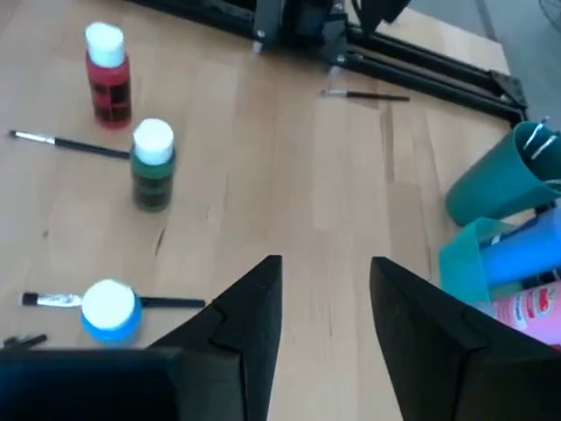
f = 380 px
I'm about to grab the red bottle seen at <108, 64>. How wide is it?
Roughly 3.2 cm.
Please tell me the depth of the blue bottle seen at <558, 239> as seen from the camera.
Roughly 31.4 cm.
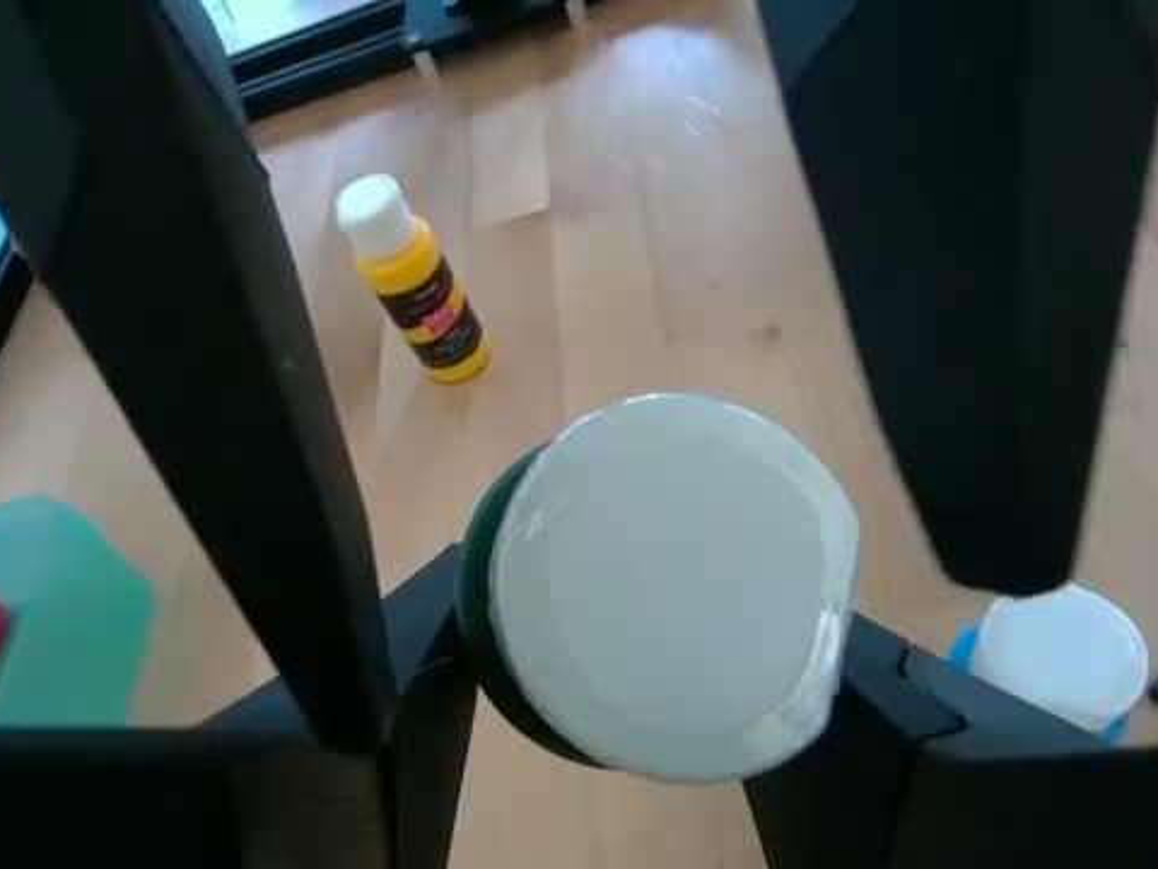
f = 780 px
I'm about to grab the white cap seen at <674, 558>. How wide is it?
Roughly 2.5 cm.
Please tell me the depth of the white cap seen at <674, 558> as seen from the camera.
Roughly 5.3 cm.
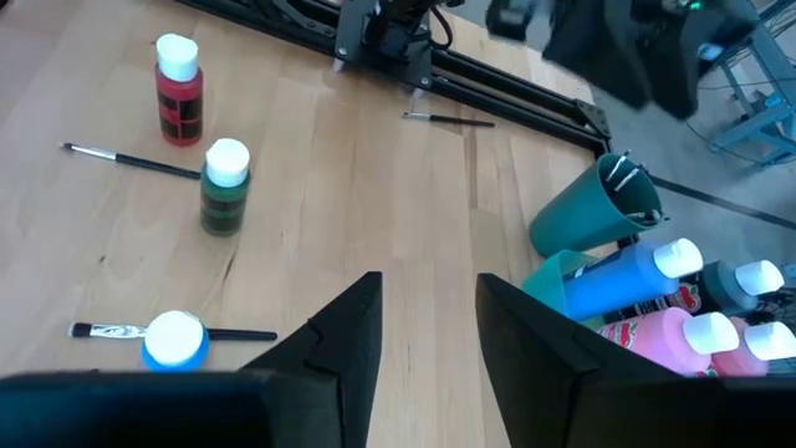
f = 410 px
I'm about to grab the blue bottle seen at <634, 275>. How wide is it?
Roughly 4.7 cm.
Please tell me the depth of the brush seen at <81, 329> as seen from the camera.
Roughly 27.1 cm.
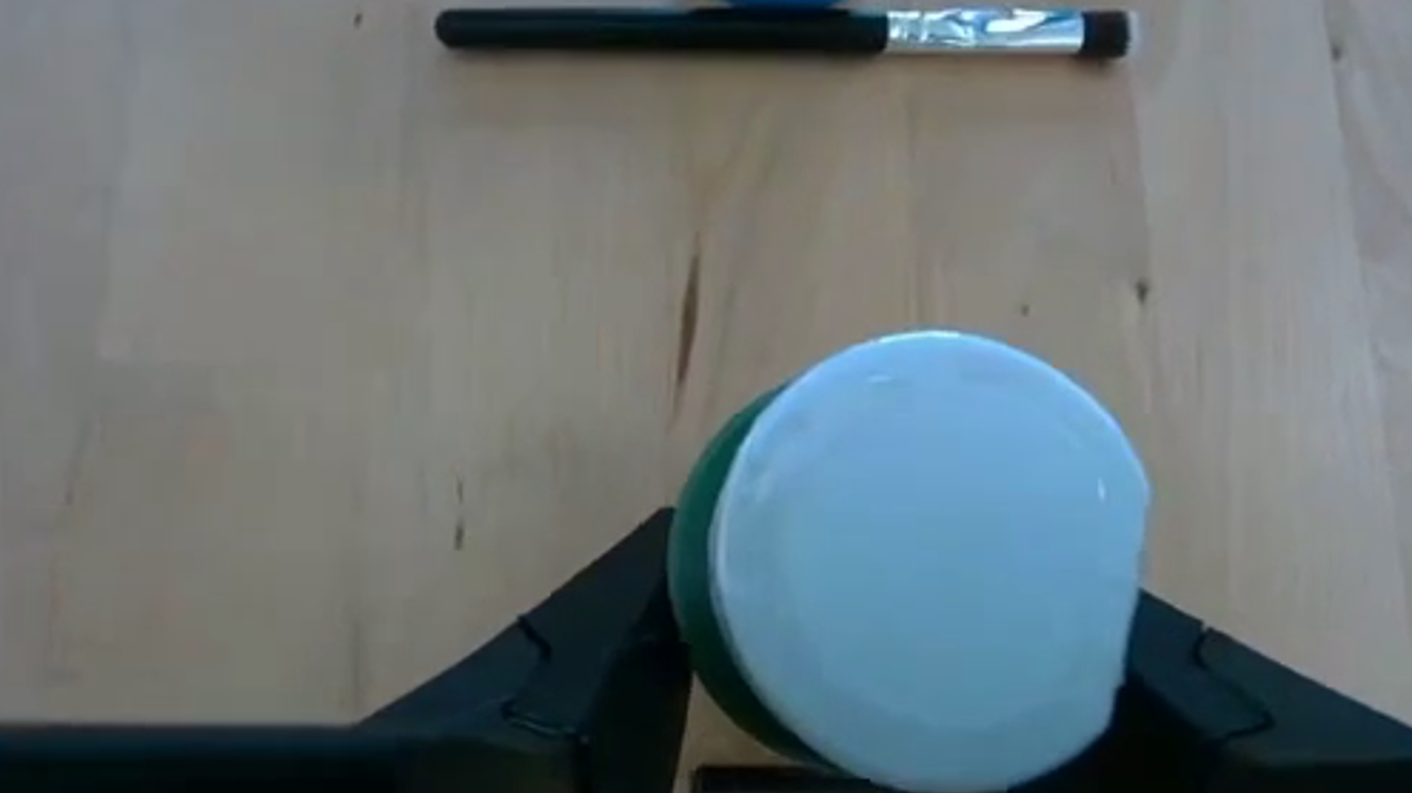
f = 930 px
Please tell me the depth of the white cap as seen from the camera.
Roughly 5.3 cm.
